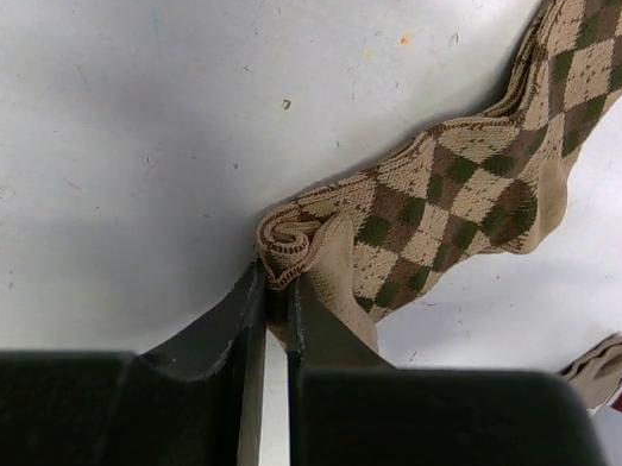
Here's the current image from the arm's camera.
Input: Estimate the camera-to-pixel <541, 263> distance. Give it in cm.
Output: Pixel <541, 263> lies at roughly 27.6 cm from the camera.
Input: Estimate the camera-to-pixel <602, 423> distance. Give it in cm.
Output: Pixel <602, 423> lies at roughly 61.2 cm from the camera.
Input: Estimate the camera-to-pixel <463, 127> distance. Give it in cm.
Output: Pixel <463, 127> lies at roughly 16.2 cm from the camera.
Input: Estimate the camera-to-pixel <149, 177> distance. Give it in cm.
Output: Pixel <149, 177> lies at roughly 12.2 cm from the camera.
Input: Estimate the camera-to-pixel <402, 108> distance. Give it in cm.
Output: Pixel <402, 108> lies at roughly 15.6 cm from the camera.
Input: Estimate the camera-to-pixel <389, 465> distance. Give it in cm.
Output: Pixel <389, 465> lies at roughly 3.1 cm from the camera.
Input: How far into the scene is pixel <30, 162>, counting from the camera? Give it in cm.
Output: Pixel <30, 162> sits 10.5 cm from the camera.
